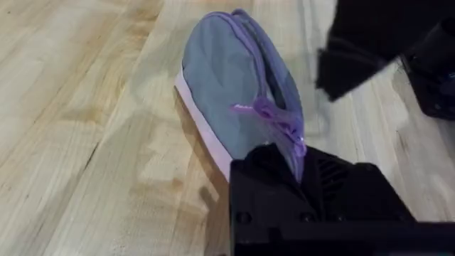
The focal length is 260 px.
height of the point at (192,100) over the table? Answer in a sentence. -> It's 29 millimetres up.
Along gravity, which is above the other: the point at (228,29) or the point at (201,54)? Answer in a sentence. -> It's the point at (228,29).
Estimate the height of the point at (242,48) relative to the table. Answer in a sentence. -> It's 92 millimetres up.
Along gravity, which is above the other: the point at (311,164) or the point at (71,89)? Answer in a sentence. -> The point at (311,164) is higher.
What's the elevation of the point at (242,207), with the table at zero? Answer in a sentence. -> It's 130 millimetres up.
